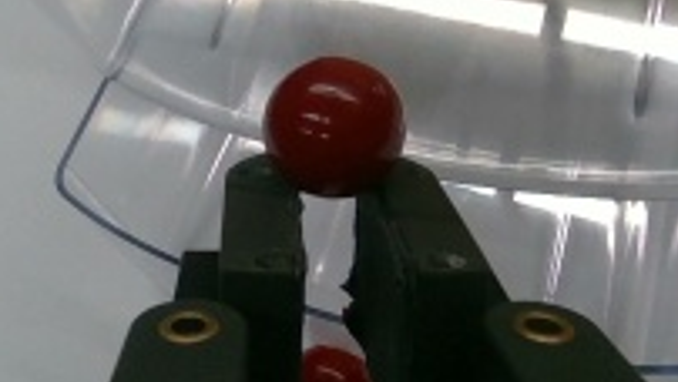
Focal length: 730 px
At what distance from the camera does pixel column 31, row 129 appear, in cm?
23 centimetres
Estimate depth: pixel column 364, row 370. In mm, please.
127 millimetres
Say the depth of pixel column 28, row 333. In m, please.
0.19 metres
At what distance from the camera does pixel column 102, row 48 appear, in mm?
237 millimetres
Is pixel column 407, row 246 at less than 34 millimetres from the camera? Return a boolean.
false
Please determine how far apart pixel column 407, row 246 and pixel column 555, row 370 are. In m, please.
0.02 metres
